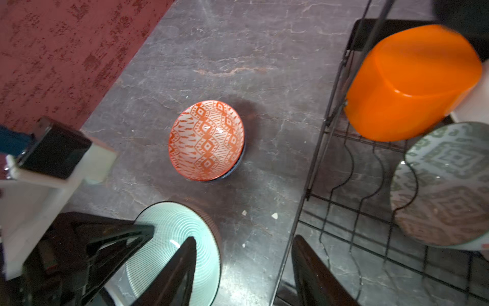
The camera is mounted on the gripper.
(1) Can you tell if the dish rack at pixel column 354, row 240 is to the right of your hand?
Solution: yes
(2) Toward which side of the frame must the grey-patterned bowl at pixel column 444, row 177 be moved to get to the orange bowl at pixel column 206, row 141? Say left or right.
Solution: left
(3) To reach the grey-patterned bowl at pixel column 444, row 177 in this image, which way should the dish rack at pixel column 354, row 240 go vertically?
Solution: up
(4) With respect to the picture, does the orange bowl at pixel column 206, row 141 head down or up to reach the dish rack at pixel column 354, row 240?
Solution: down
